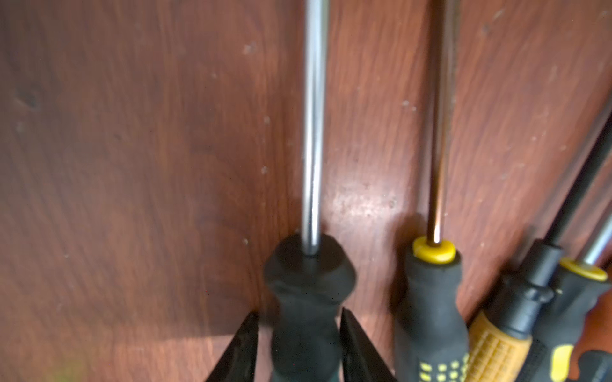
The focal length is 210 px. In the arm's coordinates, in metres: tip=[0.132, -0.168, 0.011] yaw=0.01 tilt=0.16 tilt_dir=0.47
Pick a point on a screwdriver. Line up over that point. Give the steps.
Screwdriver: at (430, 336)
Where the gripper would land: (303, 314)
Offset right in the image ~ 0.048 m
Offset up in the image ~ 0.004 m
Image right, in the arm's axes = (cos(yaw), sin(yaw)) = (cos(0.01), sin(0.01)) = (1.000, 0.010)
Image up, in the arm's axes = (-sin(yaw), cos(yaw)) = (-0.010, 1.000)
Move = offset right * image right + offset up * image up = 0.048 * (1.000, 0.010) + 0.004 * (-0.010, 1.000) = (0.048, 0.004) m
Target = tip + move = (0.132, -0.168) + (0.048, 0.004) = (0.180, -0.164) m
Length of the move = sqrt(0.048**2 + 0.004**2) = 0.048 m
Lined up already (within 0.02 m)? 0.048 >= 0.02, so no
